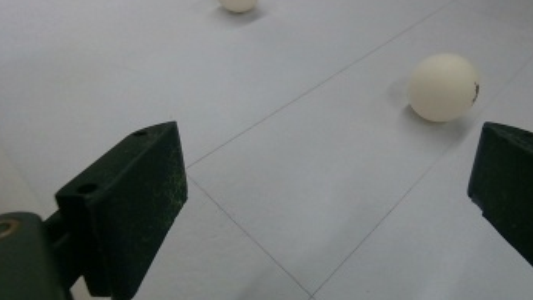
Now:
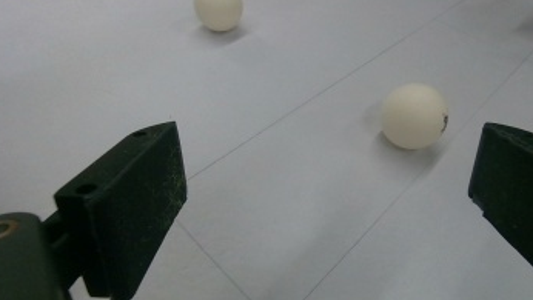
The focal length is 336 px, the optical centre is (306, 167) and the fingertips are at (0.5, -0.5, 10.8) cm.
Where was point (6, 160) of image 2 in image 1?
[28, 133]
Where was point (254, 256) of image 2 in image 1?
[284, 225]
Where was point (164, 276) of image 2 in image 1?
[192, 243]
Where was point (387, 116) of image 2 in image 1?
[414, 88]
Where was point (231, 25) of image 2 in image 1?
[250, 6]
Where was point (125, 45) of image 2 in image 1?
[143, 25]
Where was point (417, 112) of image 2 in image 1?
[447, 82]
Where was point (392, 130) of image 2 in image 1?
[419, 103]
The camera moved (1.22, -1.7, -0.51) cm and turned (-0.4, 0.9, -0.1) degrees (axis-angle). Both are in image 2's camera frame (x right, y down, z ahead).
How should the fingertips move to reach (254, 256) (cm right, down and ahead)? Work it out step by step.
Same point in image 1: (284, 225)
Lens distortion: small
Corrected for the turn = (284, 225) rotated by (0.4, -0.9, 0.1) degrees = (279, 223)
Shift in y = 223 - 256 = -33 px
Pixels from centre = 223 - 167 = 56 px
Depth = (focal length * move down - pixels from centre * move ahead) / shift = (336 * (-1.7) - 56 * (-0.51)) / (-33) = (-571.2 - (-28.56)) / (-33) = -542.64 / (-33) = 16.4 cm
Right of the camera = (x - centre x) * depth / focal length = (254 - 306) * 16.4 / 336 = -2.5 cm
Down from the camera = (y - centre y) * depth / focal length = (256 - 167) * 16.4 / 336 = 4.3 cm
Offset = (right, down, depth) - fingertips = (-2.5, 4.3, 16.4) - (0.5, -0.5, 10.8) = (-3.0, 4.8, 5.6) cm
Is that point where the fingertips would close? no
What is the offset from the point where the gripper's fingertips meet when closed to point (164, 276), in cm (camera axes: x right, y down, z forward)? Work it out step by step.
Same point in image 1: (192, 243)
Lens distortion: small
Corrected for the turn = (192, 243) rotated by (0.4, -0.9, 0.1) degrees = (186, 241)
Shift in y = 241 - 276 = -35 px
Pixels from centre = 241 - 167 = 74 px
Depth = (focal length * move down - pixels from centre * move ahead) / shift = (336 * (-1.7) - 74 * (-0.51)) / (-35) = (-571.2 - (-37.74)) / (-35) = -533.46 / (-35) = 15.2 cm
Right of the camera = (x - centre x) * depth / focal length = (164 - 306) * 15.2 / 336 = -6.4 cm
Down from the camera = (y - centre y) * depth / focal length = (276 - 167) * 15.2 / 336 = 4.9 cm
Offset = (right, down, depth) - fingertips = (-6.4, 4.9, 15.2) - (0.5, -0.5, 10.8) = (-6.9, 5.4, 4.4) cm
Is that point where the fingertips would close? no
